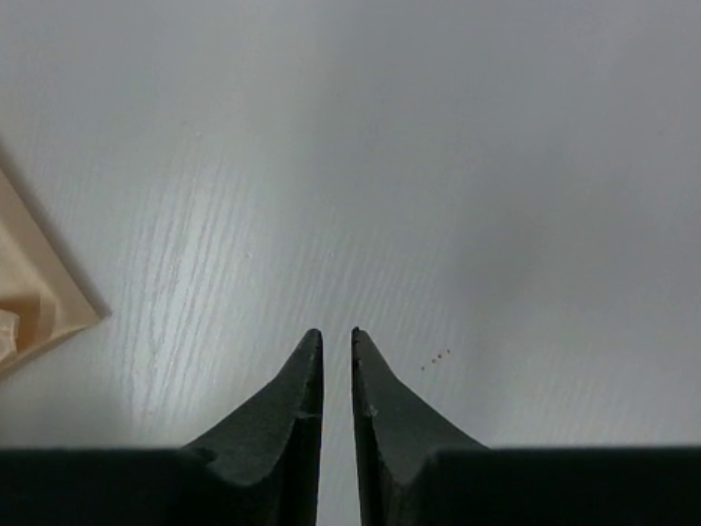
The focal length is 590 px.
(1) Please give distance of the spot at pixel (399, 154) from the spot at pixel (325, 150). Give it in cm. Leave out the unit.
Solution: 2.9
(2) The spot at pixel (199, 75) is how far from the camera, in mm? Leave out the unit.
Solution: 229
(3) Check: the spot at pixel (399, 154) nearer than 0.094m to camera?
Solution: nope
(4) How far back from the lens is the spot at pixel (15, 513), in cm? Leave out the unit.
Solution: 3.2
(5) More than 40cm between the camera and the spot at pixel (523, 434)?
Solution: nope
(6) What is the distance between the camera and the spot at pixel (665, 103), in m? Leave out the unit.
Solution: 0.211
